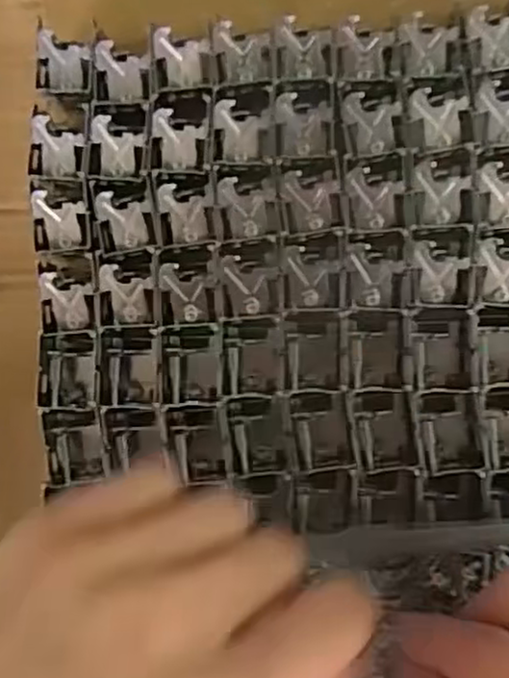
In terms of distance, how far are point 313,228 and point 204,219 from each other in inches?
1.63

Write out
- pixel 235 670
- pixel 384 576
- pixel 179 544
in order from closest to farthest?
pixel 235 670
pixel 179 544
pixel 384 576

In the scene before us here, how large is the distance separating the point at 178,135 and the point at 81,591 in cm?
17.5

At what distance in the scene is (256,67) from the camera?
0.869 feet

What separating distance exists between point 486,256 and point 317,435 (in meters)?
0.09

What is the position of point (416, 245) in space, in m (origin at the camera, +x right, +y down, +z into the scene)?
(0.059, -0.034, 0.253)

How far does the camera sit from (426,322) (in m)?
0.27

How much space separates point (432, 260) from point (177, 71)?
0.399 ft

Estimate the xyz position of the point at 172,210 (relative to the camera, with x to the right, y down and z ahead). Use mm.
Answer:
(-31, -50, 265)

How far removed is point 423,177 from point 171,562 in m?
0.16

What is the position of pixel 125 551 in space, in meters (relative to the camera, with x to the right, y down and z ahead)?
(-0.029, 0.048, 0.162)

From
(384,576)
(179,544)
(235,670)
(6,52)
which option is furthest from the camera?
(6,52)

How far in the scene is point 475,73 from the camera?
0.834 ft

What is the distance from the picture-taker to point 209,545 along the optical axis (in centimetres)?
17.3

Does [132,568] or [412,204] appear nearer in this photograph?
[132,568]

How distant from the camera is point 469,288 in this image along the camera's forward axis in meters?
0.25

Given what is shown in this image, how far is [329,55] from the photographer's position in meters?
0.26

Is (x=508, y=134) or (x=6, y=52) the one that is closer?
(x=508, y=134)

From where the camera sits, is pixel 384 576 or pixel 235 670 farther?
pixel 384 576

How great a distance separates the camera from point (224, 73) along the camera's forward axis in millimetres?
267

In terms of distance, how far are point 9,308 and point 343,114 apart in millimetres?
163

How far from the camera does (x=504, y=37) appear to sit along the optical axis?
254mm

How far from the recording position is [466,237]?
25.5 centimetres
